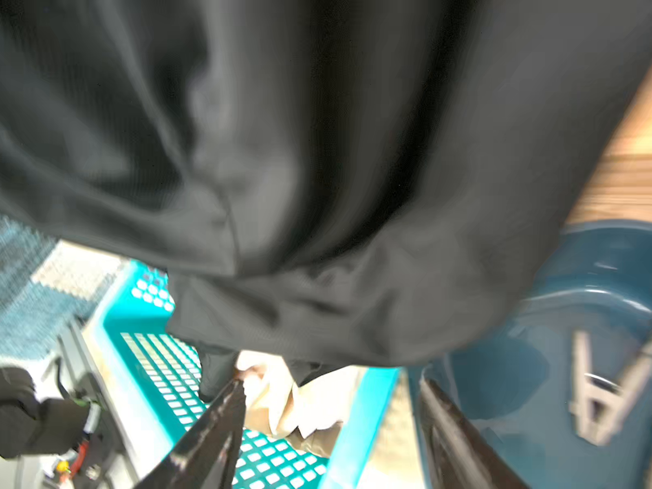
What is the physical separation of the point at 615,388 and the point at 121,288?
1.534ft

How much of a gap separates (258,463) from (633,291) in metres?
0.288

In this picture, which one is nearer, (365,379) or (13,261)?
(365,379)

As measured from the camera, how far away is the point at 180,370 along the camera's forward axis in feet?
0.941

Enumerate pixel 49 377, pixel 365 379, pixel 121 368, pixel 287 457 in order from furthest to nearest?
pixel 49 377 > pixel 121 368 > pixel 287 457 > pixel 365 379

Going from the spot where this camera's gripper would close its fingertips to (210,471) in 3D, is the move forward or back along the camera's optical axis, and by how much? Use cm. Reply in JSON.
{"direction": "back", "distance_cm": 2.8}

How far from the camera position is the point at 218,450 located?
0.231 ft

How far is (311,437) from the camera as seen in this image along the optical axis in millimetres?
220

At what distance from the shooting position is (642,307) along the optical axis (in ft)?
0.561

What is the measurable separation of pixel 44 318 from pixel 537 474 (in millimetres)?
853

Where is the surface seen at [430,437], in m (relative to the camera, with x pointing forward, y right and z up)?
(0.080, 0.031, -0.052)

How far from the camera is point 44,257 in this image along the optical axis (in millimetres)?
586

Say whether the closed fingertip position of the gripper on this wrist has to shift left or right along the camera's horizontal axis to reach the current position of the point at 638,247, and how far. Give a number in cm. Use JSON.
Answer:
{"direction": "right", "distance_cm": 17.5}

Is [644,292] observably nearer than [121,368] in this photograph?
Yes

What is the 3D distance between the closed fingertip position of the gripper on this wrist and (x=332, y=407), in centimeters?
12.7

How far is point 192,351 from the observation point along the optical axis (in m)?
0.337

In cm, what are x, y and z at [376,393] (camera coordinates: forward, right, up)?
(15.7, 2.9, -7.9)

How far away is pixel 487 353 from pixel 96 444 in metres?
0.492

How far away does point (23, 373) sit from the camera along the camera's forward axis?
36.5 centimetres

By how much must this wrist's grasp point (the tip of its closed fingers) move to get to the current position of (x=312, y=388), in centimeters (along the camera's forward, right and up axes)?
(10.8, -1.2, -4.9)

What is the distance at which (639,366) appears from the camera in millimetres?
162

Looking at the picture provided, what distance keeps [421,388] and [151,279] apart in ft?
1.230

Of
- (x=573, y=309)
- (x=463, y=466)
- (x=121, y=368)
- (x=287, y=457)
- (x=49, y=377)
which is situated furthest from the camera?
(x=49, y=377)

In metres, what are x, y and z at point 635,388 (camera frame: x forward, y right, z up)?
(0.160, 0.185, -0.080)

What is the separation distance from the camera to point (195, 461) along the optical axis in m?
0.062
